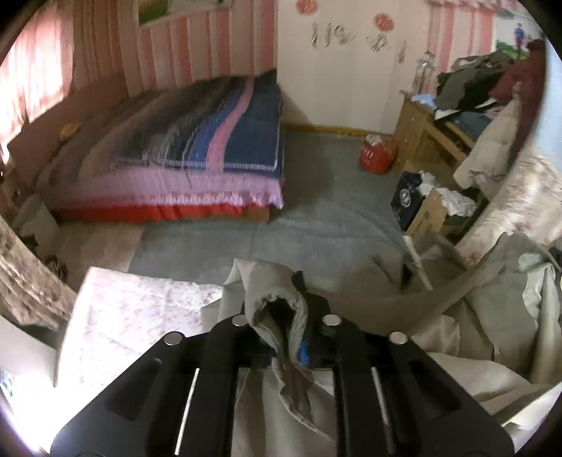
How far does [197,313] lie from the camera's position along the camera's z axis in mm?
237

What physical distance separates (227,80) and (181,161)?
66.19 inches

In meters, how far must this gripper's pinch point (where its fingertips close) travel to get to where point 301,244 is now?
1.08

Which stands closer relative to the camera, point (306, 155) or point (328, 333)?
point (328, 333)

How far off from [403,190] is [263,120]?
3.255ft

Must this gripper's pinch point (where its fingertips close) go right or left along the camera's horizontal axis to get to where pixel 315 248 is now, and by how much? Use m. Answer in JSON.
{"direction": "right", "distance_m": 0.190}

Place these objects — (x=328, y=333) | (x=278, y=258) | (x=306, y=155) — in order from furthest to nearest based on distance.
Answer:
(x=306, y=155)
(x=278, y=258)
(x=328, y=333)

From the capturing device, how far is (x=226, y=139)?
37.00 inches

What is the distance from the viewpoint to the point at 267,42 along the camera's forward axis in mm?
1847

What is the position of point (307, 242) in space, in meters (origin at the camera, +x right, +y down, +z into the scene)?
(0.149, 0.096, 1.212)

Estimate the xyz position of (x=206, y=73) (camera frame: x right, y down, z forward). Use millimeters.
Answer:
(-936, -1898, 2115)

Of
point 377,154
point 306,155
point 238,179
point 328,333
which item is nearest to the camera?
point 328,333

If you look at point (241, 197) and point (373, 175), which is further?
point (373, 175)

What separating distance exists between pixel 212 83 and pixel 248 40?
717mm

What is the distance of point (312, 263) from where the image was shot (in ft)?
3.69

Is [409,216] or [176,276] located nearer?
[176,276]

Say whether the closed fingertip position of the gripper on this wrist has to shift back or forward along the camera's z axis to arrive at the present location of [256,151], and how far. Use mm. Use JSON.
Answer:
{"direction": "forward", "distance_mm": 791}

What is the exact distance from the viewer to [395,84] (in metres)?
1.68

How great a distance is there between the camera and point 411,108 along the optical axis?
1281 millimetres

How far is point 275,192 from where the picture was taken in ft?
3.36

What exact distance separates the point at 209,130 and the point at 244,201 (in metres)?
0.42

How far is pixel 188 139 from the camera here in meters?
0.94

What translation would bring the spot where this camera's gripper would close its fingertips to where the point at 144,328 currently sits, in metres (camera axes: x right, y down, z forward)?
(-0.174, 0.096, 0.084)

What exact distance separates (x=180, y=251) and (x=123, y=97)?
2.64m

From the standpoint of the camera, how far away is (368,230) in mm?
1288

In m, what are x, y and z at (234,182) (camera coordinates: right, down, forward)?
(-0.218, -0.198, 0.985)

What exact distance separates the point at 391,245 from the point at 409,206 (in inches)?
11.21
